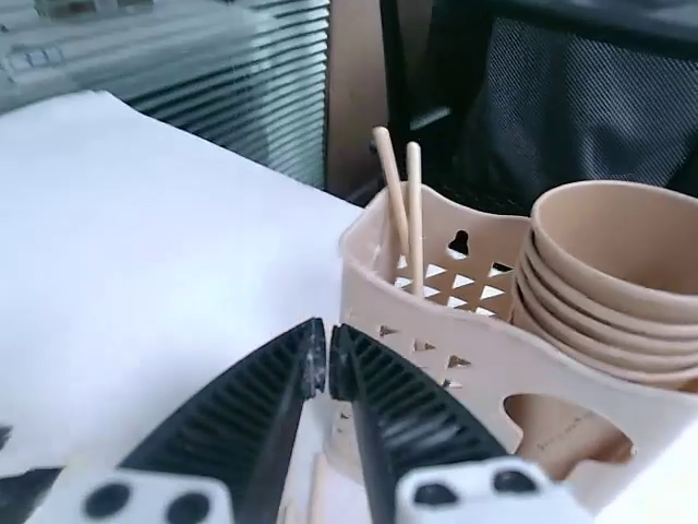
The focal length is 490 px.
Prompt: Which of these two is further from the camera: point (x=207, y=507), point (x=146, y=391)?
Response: Point (x=146, y=391).

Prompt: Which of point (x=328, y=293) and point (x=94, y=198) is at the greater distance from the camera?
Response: Point (x=94, y=198).

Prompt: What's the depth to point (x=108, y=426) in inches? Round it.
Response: 12in.

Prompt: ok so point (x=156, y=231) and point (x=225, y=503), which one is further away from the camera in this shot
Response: Point (x=156, y=231).

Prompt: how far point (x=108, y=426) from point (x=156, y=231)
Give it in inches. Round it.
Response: 8in.

